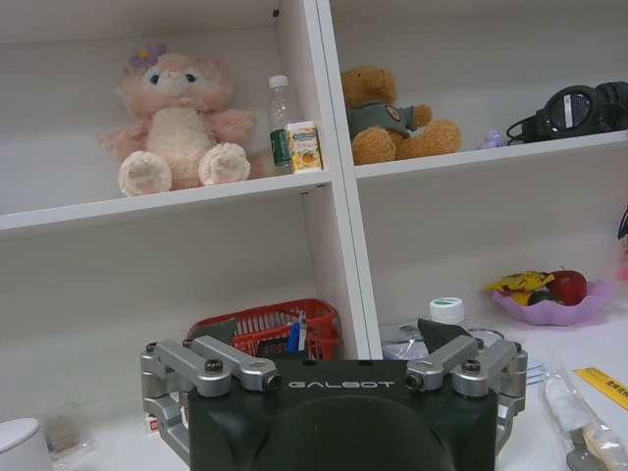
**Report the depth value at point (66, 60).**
69.8 centimetres

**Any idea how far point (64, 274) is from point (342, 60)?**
68.9 centimetres

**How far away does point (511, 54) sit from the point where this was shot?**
87.8 centimetres

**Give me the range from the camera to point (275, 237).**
78.6 centimetres

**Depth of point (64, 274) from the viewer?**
70.9 centimetres

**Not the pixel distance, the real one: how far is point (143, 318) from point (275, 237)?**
29.7 centimetres

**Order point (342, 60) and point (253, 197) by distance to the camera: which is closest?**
point (253, 197)

